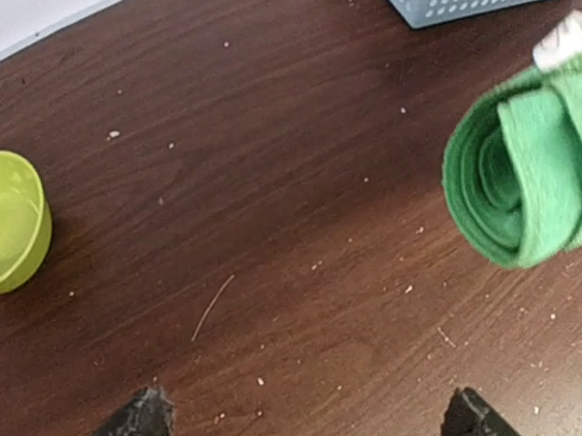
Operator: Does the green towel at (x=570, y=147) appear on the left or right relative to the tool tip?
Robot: right
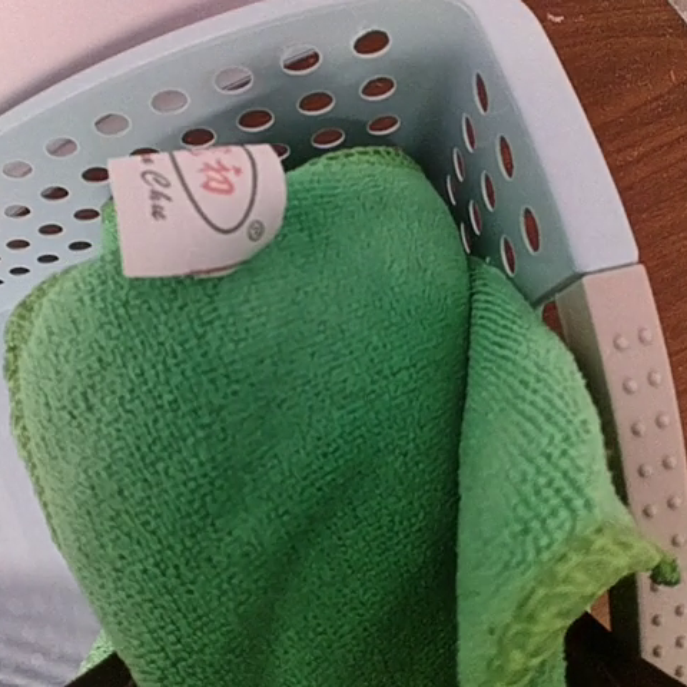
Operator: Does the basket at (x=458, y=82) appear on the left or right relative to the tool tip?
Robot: right
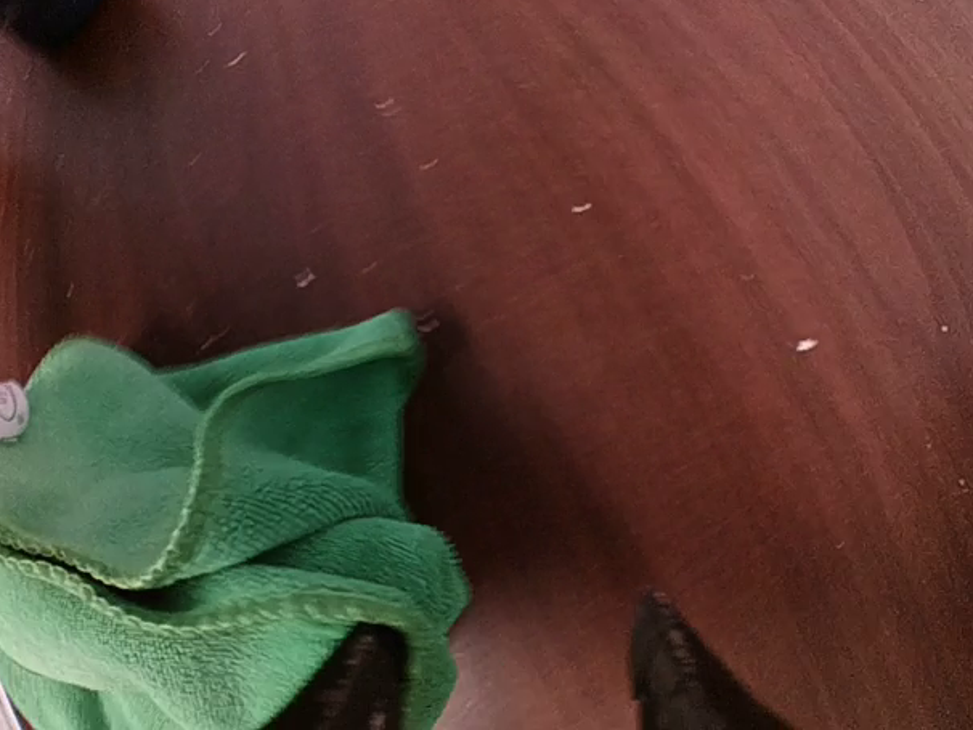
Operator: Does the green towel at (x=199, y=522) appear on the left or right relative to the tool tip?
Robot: left
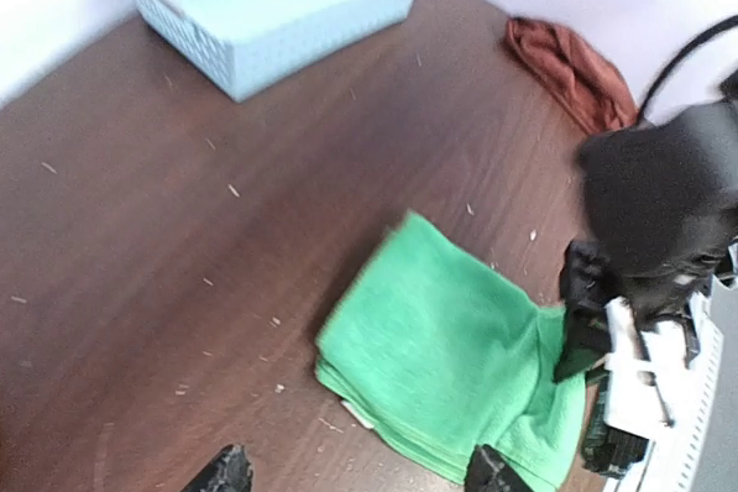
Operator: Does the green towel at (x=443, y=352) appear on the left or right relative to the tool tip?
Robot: right
